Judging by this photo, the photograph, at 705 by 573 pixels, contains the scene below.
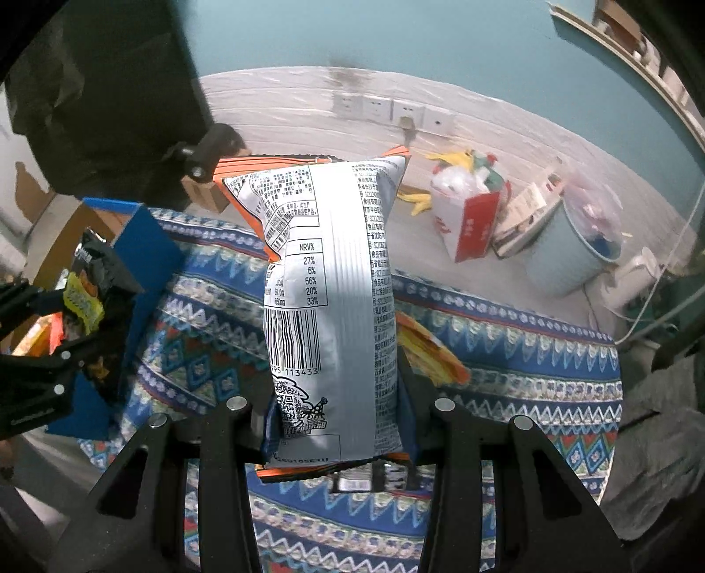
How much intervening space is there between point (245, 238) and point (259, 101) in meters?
0.674

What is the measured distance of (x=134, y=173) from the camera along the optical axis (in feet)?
1.996

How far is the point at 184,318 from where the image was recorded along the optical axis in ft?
0.920

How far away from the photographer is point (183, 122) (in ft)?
2.274

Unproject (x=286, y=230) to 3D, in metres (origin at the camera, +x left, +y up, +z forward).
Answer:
(0.018, 0.018, 0.087)

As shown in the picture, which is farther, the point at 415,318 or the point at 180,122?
the point at 180,122

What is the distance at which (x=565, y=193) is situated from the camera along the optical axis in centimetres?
48.2

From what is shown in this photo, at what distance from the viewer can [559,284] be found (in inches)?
24.16

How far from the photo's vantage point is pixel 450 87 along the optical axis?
1.633 feet

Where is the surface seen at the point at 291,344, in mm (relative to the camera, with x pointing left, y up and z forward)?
(16, -18, 84)

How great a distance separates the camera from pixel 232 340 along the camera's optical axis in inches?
11.13

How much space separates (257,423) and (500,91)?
75.1 cm

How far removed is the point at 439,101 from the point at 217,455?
0.763 meters

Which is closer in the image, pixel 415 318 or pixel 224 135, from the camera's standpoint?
pixel 415 318

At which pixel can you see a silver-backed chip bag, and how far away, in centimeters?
(326,287), 8.4 centimeters

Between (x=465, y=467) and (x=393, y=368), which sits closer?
(x=465, y=467)

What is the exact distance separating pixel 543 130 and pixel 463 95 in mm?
230

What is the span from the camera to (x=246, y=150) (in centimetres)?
88.9
